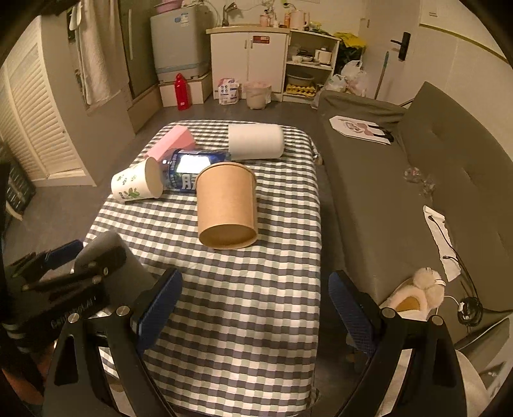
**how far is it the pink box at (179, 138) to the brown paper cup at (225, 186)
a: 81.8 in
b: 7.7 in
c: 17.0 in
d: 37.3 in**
b

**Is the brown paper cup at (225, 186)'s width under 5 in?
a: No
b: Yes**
b

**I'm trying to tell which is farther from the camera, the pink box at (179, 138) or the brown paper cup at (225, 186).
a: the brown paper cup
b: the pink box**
b

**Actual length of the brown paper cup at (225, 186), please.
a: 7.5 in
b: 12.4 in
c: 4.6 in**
c

